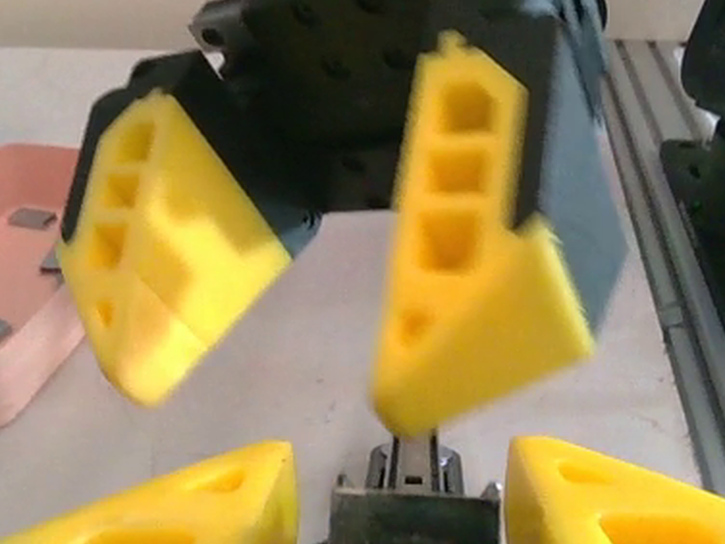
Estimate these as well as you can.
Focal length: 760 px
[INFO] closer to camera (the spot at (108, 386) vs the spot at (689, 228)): spot at (108, 386)
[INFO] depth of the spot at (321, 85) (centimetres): 17.3
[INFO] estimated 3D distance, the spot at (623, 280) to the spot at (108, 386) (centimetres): 27.1
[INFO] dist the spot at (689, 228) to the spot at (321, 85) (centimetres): 33.7
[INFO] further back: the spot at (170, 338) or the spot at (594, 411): spot at (594, 411)
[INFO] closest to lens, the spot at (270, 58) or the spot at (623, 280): spot at (270, 58)
